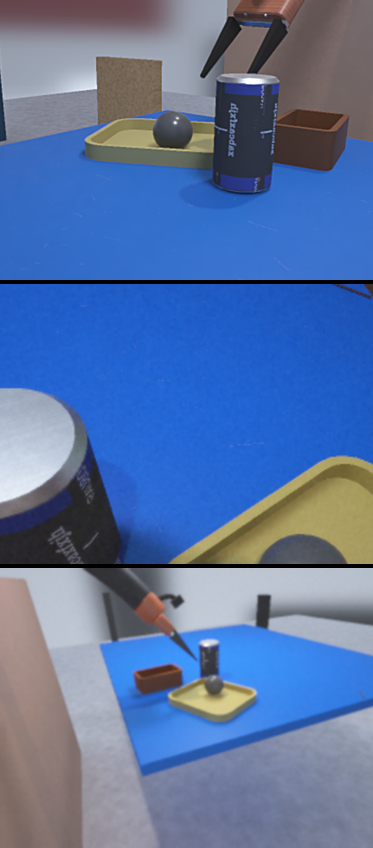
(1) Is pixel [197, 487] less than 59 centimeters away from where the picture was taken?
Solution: Yes
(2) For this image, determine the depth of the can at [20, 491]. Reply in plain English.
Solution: It's roughly 14.0 centimeters from the lens.
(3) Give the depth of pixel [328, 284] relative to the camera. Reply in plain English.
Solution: Close to 48.9 centimeters.
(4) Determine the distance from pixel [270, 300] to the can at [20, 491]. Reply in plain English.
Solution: The distance is about 39.3 centimeters.
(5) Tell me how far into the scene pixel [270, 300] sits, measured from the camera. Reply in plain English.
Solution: Depth: 46.0 centimeters.
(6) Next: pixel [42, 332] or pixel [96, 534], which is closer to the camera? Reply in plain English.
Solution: Going with pixel [96, 534].
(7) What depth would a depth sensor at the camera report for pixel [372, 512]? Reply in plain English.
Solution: The camera is 26.6 centimeters from pixel [372, 512].
